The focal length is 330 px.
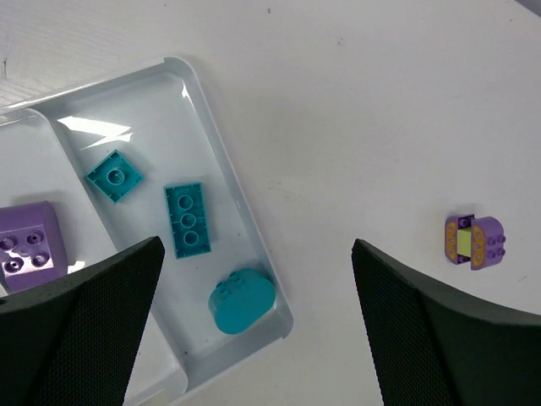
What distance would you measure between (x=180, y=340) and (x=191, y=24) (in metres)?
0.29

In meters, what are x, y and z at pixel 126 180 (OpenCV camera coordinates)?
(-0.118, -0.020, 0.272)

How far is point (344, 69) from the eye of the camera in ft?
1.15

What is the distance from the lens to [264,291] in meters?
0.31

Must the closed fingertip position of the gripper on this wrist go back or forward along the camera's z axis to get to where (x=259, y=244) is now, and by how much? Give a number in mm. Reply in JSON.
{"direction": "forward", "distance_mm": 164}

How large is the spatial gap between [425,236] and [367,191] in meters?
0.11

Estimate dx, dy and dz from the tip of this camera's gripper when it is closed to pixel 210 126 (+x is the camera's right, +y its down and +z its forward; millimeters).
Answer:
(-45, -85, 136)

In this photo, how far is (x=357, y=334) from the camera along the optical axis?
40.0 centimetres

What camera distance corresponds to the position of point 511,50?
1.422ft

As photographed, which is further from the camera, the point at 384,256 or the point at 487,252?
the point at 487,252

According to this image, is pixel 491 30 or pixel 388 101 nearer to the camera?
pixel 388 101

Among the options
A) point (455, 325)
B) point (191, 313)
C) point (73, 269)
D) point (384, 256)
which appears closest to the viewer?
point (455, 325)

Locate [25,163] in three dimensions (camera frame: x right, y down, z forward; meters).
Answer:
(-0.192, -0.033, 0.258)

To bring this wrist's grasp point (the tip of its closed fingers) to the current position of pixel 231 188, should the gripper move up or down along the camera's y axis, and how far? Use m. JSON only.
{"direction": "up", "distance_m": 0.034}

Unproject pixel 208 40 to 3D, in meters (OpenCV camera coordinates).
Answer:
(-0.055, -0.150, 0.298)

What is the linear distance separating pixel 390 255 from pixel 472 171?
0.17 metres

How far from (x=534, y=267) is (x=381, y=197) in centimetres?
32.2

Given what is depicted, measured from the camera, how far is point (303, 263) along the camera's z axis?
0.36 metres

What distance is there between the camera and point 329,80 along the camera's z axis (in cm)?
34.6

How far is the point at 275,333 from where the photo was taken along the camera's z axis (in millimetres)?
322

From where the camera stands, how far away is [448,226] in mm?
426

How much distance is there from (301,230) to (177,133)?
0.523 feet

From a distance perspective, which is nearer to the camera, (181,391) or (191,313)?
(181,391)

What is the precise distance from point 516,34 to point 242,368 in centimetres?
54.2

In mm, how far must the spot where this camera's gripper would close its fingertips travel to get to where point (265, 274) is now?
197

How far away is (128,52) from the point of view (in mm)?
277

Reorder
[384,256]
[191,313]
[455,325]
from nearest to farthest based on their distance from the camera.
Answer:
[455,325] → [384,256] → [191,313]
